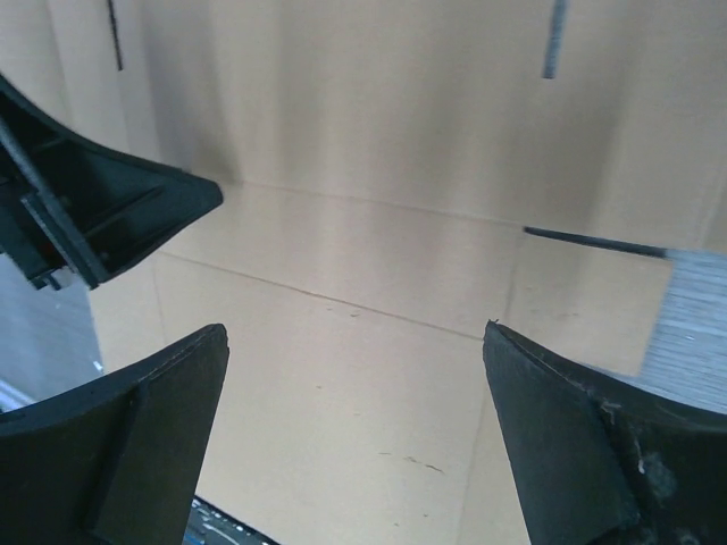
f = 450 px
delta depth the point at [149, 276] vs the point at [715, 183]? Roughly 17.8 cm.
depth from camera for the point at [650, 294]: Roughly 18.3 cm.
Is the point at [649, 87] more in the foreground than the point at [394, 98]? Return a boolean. True
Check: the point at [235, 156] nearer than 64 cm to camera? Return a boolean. True
